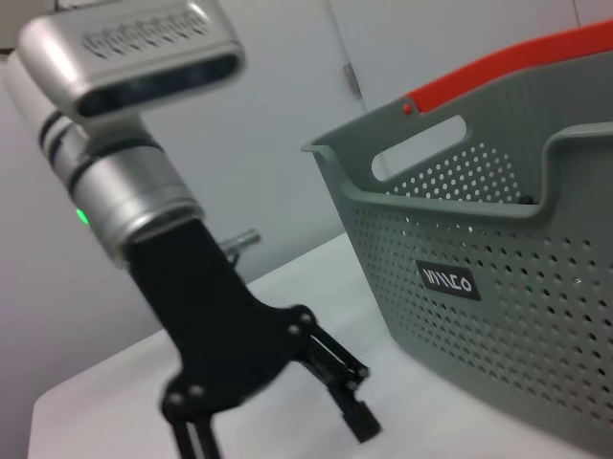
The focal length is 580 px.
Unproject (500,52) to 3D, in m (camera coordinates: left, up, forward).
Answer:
(-0.172, 0.166, 0.536)

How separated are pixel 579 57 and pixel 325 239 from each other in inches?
19.16

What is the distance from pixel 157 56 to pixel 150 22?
0.66 inches

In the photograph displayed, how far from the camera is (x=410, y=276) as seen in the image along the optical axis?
0.405 meters

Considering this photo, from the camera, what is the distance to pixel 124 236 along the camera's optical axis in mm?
288

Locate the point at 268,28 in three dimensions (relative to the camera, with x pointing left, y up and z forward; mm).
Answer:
(61, 285, 812)

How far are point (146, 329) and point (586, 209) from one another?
2.355 feet

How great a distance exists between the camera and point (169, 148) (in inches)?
31.69

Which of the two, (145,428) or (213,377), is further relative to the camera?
(145,428)

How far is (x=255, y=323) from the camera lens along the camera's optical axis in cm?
30.5

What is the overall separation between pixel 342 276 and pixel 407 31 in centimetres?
38.4

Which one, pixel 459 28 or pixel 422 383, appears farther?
pixel 459 28

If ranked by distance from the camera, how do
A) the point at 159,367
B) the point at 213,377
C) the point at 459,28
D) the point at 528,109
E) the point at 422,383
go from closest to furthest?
the point at 213,377, the point at 422,383, the point at 528,109, the point at 159,367, the point at 459,28

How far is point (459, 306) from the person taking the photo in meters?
0.365

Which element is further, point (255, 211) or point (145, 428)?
point (255, 211)

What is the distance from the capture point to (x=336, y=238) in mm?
845

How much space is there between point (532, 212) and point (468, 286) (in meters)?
0.089

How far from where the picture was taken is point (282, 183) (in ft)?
2.838

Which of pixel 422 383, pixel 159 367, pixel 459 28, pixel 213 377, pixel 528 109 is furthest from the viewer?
pixel 459 28

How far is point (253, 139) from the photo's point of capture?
0.838 m

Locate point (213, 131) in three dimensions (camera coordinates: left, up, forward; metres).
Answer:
(0.140, 0.143, 0.818)

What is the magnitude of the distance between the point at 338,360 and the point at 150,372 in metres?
0.394

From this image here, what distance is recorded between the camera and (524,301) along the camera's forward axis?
0.308 meters
